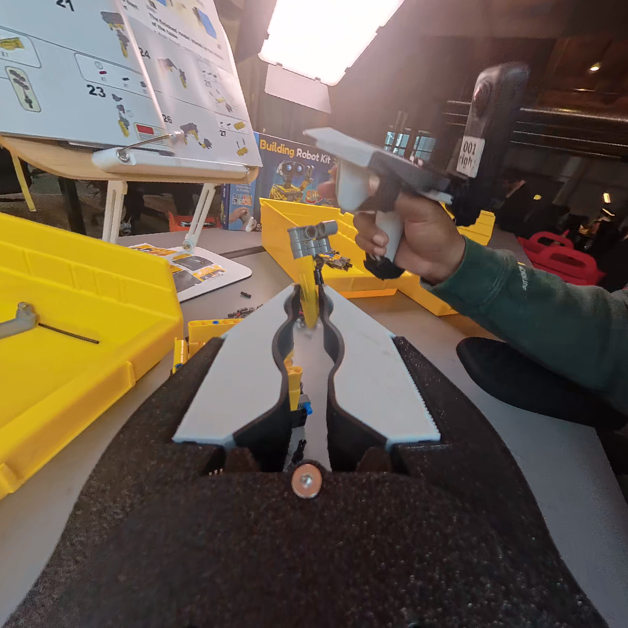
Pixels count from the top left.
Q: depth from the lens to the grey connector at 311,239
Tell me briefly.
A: 0.137 metres.
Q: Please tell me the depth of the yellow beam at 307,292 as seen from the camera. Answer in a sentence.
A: It's roughly 0.137 metres from the lens.
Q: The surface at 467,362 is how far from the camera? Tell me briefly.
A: Looks like 0.350 metres.
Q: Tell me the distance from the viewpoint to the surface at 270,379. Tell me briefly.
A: About 0.079 metres.
